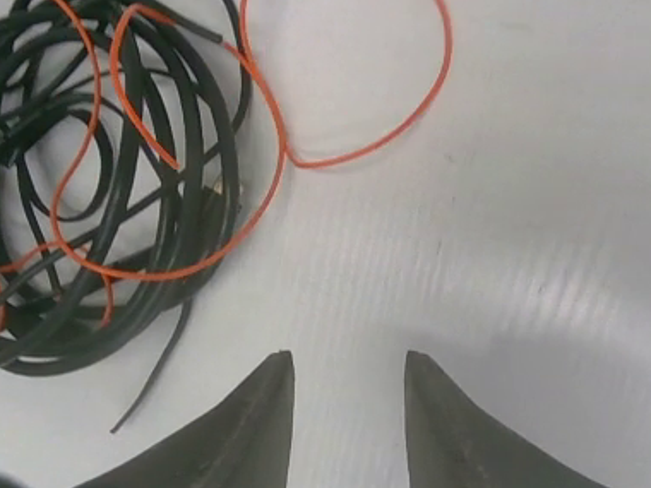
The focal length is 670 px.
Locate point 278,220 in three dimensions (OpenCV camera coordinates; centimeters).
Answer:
(-1.6, -0.8, 23.5)

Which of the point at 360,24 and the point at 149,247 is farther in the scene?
the point at 149,247

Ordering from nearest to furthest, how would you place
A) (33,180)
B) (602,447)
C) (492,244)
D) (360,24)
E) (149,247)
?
(602,447), (492,244), (360,24), (149,247), (33,180)

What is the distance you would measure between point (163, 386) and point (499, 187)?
141 mm

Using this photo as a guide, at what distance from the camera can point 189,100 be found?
22.9cm

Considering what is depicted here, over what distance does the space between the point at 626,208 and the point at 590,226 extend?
1.1 centimetres

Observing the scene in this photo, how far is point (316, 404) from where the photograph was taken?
0.725 ft

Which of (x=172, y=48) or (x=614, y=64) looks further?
(x=172, y=48)

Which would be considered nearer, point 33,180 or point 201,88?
point 201,88

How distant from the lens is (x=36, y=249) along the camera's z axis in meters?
0.279

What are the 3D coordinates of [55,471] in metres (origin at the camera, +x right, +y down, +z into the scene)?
(-0.110, 0.093, 0.268)

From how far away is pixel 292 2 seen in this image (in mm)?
241

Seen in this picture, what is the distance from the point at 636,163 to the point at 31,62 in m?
0.238

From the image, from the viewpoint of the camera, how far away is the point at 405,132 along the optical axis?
8.56 inches

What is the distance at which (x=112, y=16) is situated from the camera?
24.7 centimetres

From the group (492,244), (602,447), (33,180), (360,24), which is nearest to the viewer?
(602,447)

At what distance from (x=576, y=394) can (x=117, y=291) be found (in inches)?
6.67

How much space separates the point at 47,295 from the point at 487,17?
0.634ft

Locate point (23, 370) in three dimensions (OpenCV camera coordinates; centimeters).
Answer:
(-11.2, 4.7, 24.7)

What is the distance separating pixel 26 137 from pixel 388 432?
0.186m

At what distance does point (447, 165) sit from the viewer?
0.689ft

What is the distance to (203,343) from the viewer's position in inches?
9.57

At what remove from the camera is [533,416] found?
19.0cm
